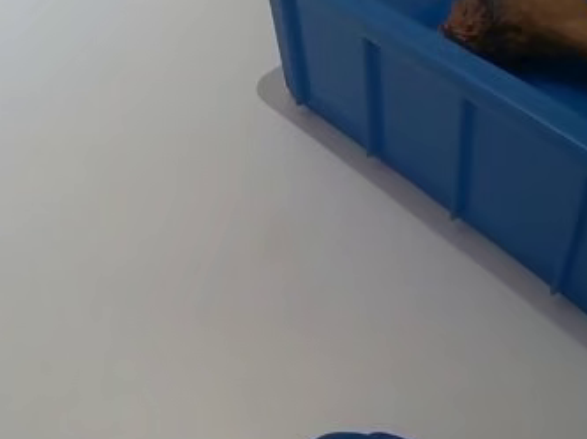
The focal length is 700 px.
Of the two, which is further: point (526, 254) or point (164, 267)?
point (164, 267)

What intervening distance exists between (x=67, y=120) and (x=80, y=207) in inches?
2.17

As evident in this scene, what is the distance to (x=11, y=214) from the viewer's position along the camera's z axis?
0.277 meters

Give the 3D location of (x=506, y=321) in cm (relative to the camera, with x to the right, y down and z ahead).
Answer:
(7.2, 3.4, 22.7)

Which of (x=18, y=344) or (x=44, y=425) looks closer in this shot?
(x=44, y=425)

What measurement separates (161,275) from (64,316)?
0.035 m

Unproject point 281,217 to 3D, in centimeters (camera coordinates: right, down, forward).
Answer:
(-0.4, 0.0, 26.8)

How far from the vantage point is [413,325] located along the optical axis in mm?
231

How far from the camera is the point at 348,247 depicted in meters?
0.255

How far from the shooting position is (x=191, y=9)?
1.205 feet

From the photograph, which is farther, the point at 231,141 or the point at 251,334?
the point at 231,141

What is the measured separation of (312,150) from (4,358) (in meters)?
0.139

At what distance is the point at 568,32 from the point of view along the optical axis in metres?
0.271

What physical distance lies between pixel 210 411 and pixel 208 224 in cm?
7.8

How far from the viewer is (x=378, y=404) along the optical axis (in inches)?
8.40

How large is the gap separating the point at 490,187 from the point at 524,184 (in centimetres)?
1.8

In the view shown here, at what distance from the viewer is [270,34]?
348 mm

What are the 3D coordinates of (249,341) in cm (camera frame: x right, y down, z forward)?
(-1.4, 4.1, 23.3)

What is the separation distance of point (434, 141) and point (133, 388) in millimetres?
130

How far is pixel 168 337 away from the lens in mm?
236

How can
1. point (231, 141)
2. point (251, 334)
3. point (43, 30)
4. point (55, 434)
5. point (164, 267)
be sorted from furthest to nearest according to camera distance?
1. point (43, 30)
2. point (231, 141)
3. point (164, 267)
4. point (251, 334)
5. point (55, 434)

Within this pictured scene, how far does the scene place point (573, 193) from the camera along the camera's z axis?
0.194 m

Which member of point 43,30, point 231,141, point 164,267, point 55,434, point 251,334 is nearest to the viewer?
point 55,434
